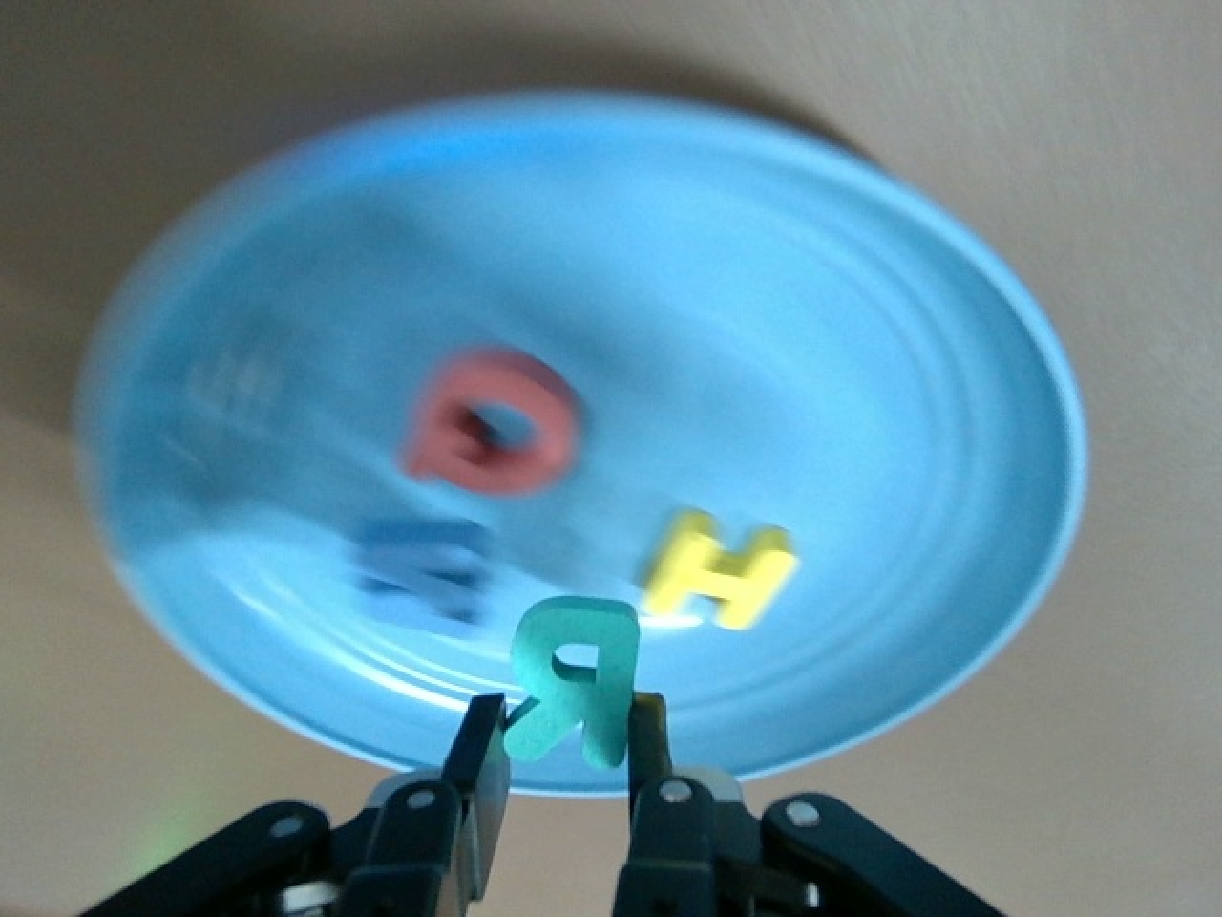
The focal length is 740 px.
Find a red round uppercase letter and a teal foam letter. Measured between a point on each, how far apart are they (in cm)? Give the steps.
Red round uppercase letter: at (451, 447), depth ≈ 14.8 cm
Teal foam letter: at (569, 696), depth ≈ 14.3 cm
Offset in the image plane ≈ 5.4 cm
Depth offset = 14.8 - 14.3 = 0.5 cm
Distance = sqrt(offset in the image plane^2 + depth offset^2) = sqrt(5.4^2 + 0.5^2) = 5.4 cm
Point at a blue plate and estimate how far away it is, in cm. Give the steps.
Location: (791, 348)
Edge pixels: (78, 421), (1082, 443)
Span in pixels = sqrt((1082 - 78)^2 + (443 - 421)^2) = 1004 px
Physical span ≈ 19.6 cm
Distance = focal length * physical span / span in pixels = 740 * 19.6 / 1004 = 14.4 cm
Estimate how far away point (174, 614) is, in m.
0.167
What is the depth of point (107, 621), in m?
0.201
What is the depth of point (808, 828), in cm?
10.5
